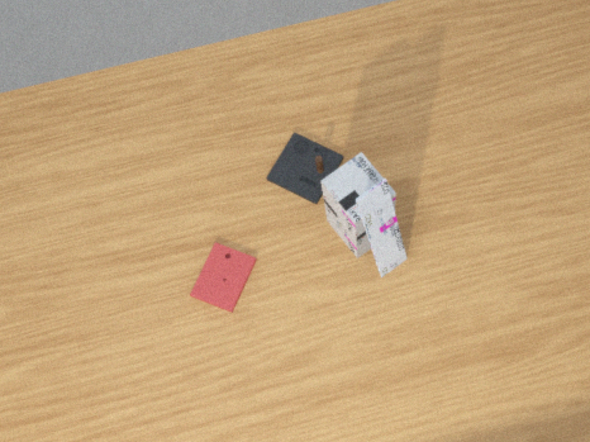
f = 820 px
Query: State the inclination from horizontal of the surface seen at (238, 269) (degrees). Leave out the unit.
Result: 0
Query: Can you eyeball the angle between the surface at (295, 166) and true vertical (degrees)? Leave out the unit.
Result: 90
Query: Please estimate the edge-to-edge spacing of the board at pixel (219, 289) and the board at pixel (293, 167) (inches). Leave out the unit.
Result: 4
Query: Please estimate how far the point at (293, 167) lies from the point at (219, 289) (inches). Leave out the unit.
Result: 8
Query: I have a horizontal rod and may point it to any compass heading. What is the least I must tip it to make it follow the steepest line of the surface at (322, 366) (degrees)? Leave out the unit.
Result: 0
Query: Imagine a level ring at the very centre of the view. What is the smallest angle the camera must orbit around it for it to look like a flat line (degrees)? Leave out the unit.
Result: 69
